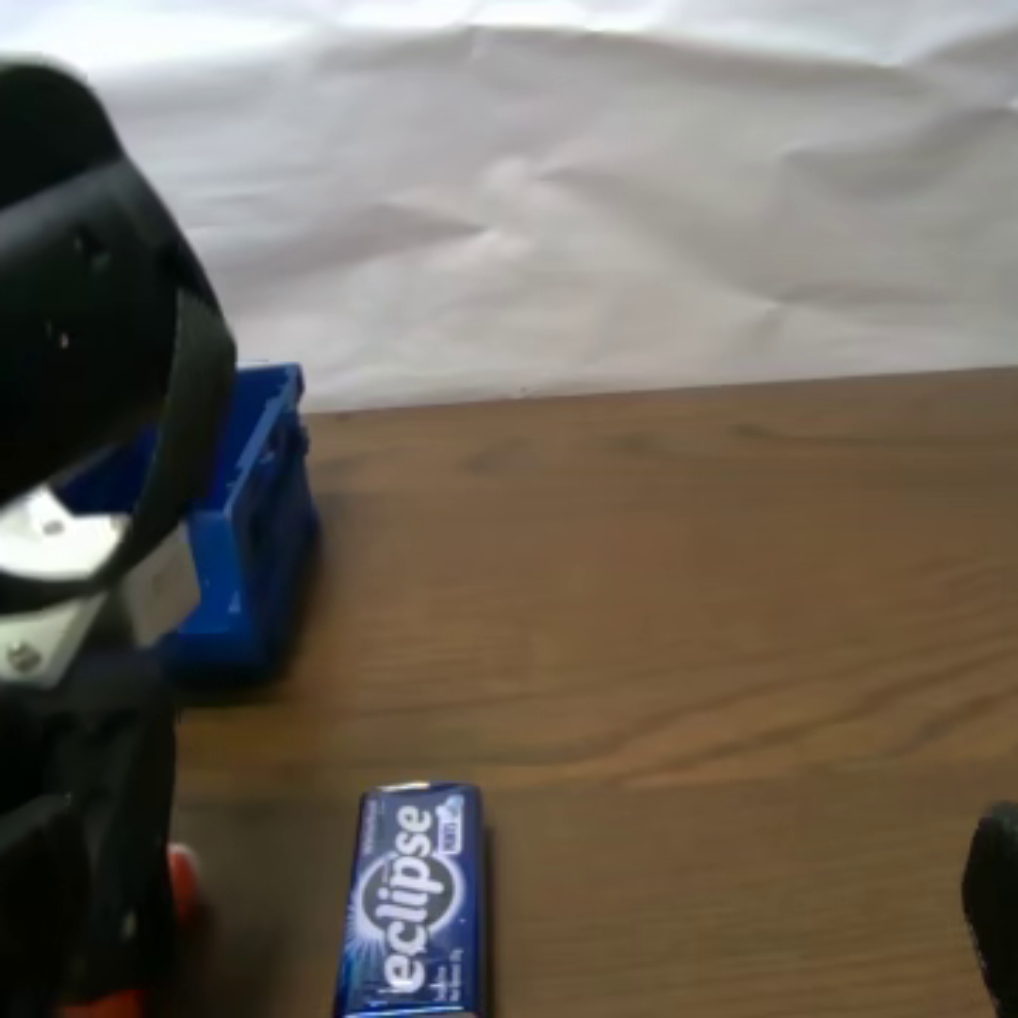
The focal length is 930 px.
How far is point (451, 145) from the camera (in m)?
0.534
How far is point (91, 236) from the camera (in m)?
0.146
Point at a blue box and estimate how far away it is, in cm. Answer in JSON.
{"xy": [253, 521], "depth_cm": 36.8}
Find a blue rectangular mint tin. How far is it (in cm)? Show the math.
Pixel: (411, 962)
Endpoints: (349, 900), (484, 900)
Size in the image = 484 - 349 = 135 px
Physical size ≈ 3.9 cm
Depth = focal length * physical size / size in the image = 930 * 3.9 / 135 = 26.9 cm
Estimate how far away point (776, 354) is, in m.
0.619
